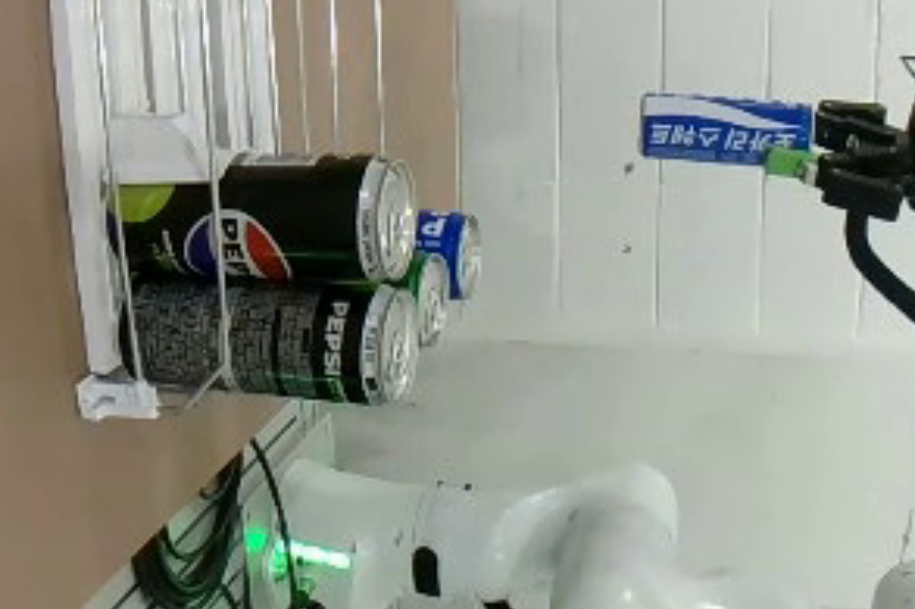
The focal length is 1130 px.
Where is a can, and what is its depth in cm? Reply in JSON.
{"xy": [298, 213], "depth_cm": 47.3}
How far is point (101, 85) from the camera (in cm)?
48.9
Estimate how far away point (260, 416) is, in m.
0.72
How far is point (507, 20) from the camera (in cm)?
191.8
